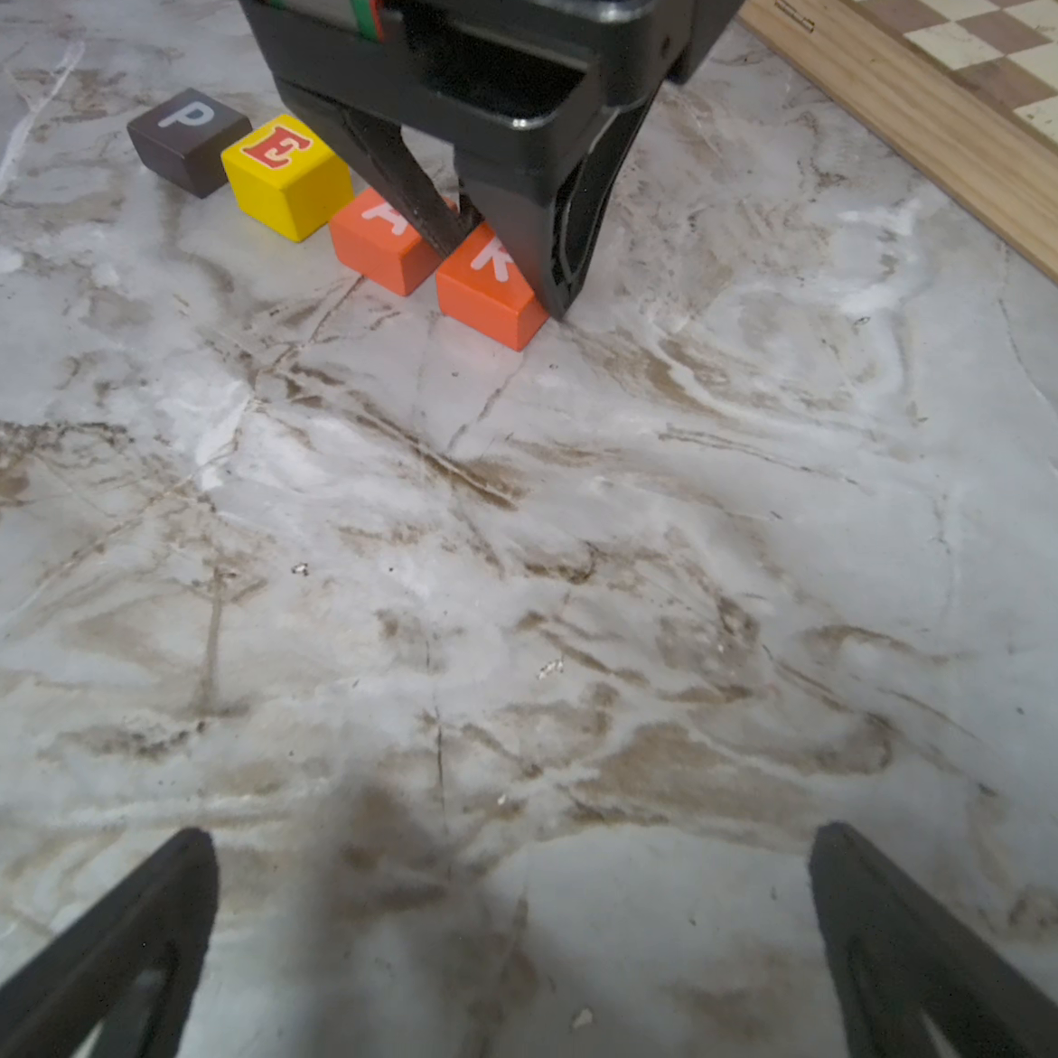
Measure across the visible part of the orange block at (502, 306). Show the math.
Actual size ≈ 3.3 cm
Edge pixels: (451, 255), (532, 336)
Size in pixels = √((532 - 451)² + (336 - 255)²) = 115 px
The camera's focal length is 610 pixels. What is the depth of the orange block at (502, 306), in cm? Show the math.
Distance from the camera = focal length × actual size / size in pixels = 610 × 3.3 / 115 = 17.5 cm
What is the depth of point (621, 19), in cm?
8.5
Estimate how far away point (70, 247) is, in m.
0.20
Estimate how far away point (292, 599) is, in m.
0.15
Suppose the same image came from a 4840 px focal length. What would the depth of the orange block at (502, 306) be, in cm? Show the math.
Distance from the camera = focal length × actual size / size in pixels = 4840 × 3.3 / 115 = 138.9 cm
